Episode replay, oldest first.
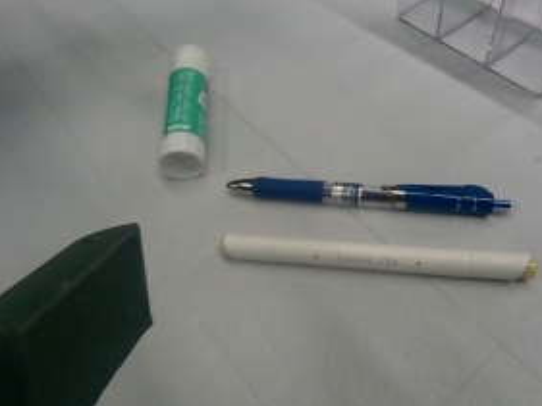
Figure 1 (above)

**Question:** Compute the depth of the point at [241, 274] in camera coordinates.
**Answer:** Close to 21.0 cm.

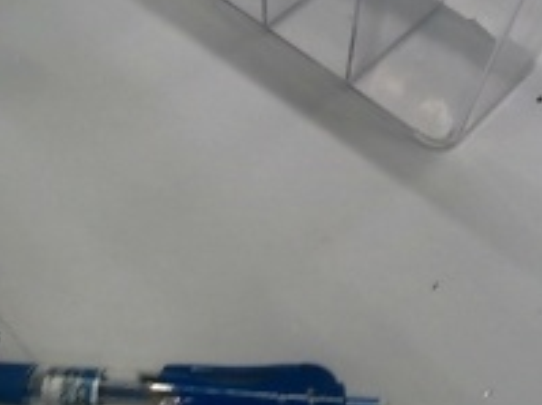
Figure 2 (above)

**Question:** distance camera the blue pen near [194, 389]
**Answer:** 15.8 cm, roughly.

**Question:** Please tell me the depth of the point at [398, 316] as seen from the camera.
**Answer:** Depth: 17.6 cm.

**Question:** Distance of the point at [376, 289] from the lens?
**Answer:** Roughly 18.0 cm.

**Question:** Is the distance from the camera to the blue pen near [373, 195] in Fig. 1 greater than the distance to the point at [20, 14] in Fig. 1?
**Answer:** no

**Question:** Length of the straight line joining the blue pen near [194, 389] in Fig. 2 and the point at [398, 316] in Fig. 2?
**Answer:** 6.2 cm or so.

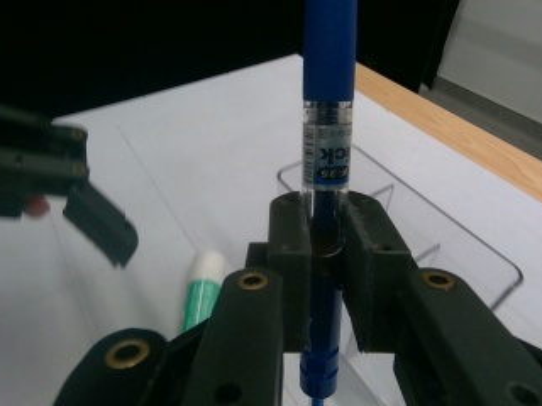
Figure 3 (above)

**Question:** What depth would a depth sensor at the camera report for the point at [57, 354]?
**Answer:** 24.8 cm, roughly.

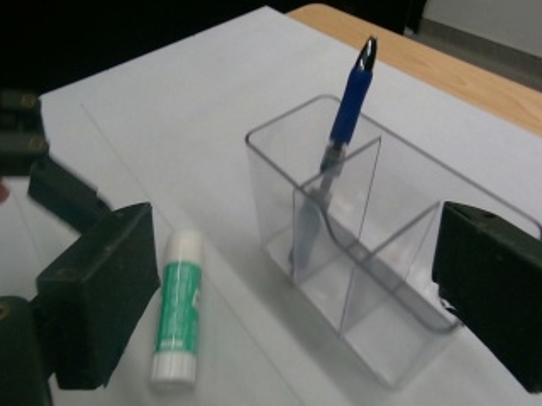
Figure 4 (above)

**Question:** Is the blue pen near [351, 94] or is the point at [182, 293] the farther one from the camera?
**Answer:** The point at [182, 293] is further away.

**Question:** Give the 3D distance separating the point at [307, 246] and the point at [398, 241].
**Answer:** 4.5 cm

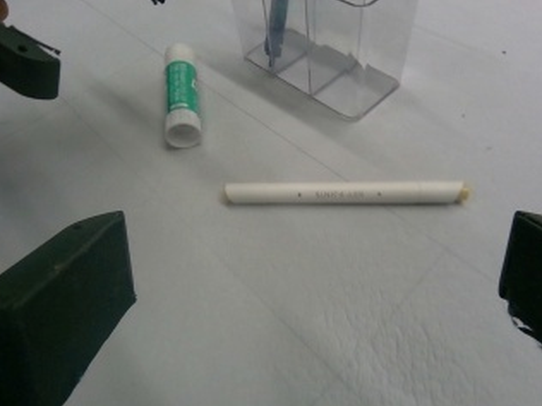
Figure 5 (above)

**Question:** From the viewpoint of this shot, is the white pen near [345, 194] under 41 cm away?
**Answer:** yes

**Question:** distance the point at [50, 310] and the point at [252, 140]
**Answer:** Straight line: 21.7 cm.

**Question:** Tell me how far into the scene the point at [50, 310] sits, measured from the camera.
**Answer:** 6.2 cm.

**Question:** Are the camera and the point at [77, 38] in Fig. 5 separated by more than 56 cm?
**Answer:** no

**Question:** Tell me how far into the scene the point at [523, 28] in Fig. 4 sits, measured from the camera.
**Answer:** 146.3 cm, roughly.

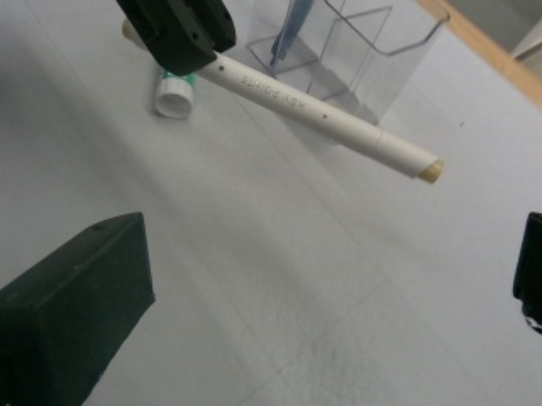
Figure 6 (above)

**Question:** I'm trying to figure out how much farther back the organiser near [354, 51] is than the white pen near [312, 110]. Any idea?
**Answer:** About 7.8 cm.

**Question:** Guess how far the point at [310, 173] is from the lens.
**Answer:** It's 26.7 cm away.

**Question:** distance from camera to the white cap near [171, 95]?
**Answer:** The camera is 24.7 cm from the white cap near [171, 95].

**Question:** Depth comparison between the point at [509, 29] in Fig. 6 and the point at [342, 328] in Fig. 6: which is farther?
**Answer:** Probably the point at [509, 29] in Fig. 6.

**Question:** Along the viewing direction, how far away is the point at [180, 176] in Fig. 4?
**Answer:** Looks like 31.9 cm.

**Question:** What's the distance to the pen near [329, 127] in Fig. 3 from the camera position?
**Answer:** Maybe 8.7 cm.

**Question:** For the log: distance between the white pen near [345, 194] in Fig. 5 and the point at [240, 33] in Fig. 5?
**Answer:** Somewhere around 17.0 cm.

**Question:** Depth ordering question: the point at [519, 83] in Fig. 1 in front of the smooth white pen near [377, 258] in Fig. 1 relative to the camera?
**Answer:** no

